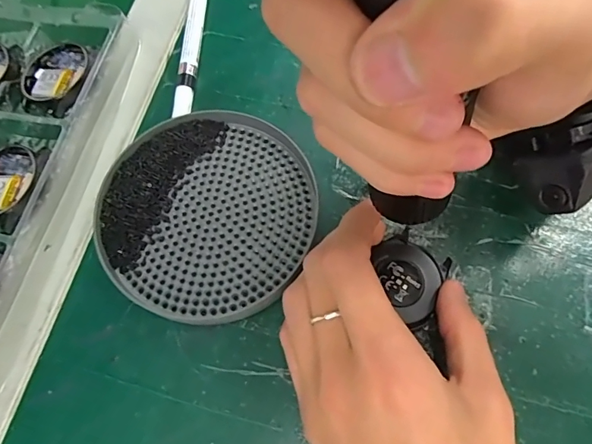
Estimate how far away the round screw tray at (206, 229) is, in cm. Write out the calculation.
Endpoints: (94, 216), (317, 216)
Actual span ≈ 12.0 cm
Span in the image = 317 - 94 = 223 px
Focal length ≈ 440 px
Depth = focal length × actual span / span in the image = 440 × 12.0 / 223 = 23.7 cm
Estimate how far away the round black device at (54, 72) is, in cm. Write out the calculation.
Endpoints: (28, 98), (81, 46)
Actual span ≈ 4.6 cm
Span in the image = √((81 - 28)² + (98 - 46)²) = 74 px
Depth = focal length × actual span / span in the image = 440 × 4.6 / 74 = 27.4 cm
